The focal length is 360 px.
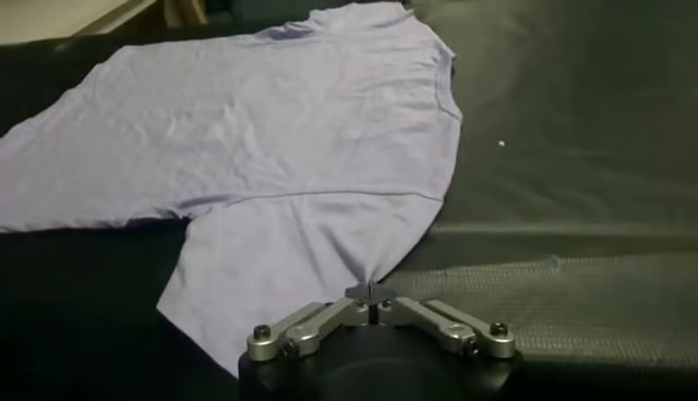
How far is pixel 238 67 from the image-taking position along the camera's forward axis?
0.518 m

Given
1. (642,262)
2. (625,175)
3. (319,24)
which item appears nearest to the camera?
(642,262)

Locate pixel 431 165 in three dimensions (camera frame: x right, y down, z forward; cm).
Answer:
(7.2, -3.7, 32.2)

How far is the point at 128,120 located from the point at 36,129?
140 mm

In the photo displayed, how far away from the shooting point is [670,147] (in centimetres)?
30.2

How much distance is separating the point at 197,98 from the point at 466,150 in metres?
0.346

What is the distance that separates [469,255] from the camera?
25.8 centimetres

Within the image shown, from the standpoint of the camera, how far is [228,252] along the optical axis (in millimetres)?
281

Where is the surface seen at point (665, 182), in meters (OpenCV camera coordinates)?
(0.246, -0.019, 0.277)

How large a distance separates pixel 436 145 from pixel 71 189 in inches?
14.79

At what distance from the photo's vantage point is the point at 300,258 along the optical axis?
270 millimetres

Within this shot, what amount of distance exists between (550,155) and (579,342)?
0.169m

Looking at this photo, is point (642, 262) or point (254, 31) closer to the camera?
point (642, 262)

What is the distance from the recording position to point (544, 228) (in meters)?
0.264

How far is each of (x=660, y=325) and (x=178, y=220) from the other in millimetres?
358

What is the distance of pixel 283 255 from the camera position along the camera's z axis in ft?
0.897

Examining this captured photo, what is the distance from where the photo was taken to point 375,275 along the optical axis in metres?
0.252

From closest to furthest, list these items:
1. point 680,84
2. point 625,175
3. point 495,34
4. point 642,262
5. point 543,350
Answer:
point 543,350 < point 642,262 < point 625,175 < point 680,84 < point 495,34

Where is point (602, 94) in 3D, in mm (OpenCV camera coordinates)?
(257, -115, 364)

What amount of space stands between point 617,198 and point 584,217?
35 millimetres

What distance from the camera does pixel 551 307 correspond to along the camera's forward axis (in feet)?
0.734

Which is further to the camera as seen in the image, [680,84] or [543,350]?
[680,84]

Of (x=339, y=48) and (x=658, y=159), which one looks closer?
(x=658, y=159)
